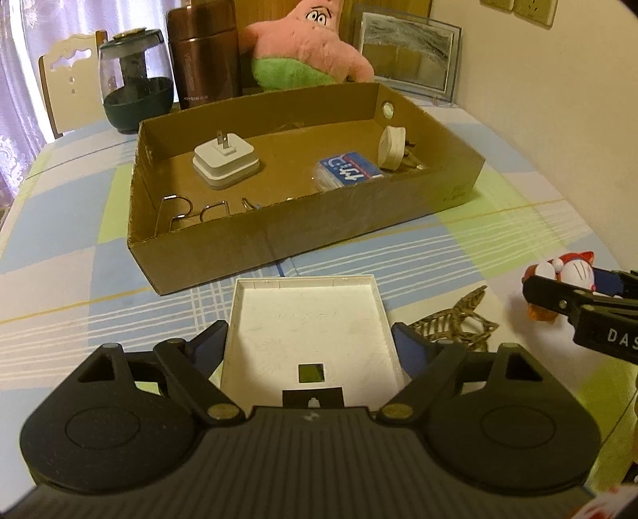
> From this vantage point, how far off is the white plug adapter at [225, 161]?
290 mm
> Please tell me whether the blue-printed packet at [351, 171] or the open cardboard box at [302, 235] is farther from the camera.
the blue-printed packet
> At what distance from the camera does the shallow white plastic tray at [308, 319] appear?
157 mm
> What's the camera's distance to the woven fish-skeleton ornament at [454, 325]?
192 mm
> If I'm looking through this camera, how far away is the surface at [471, 252]?
266 mm
> Give me the range from the camera to the checked counter at [60, 287].
212 mm
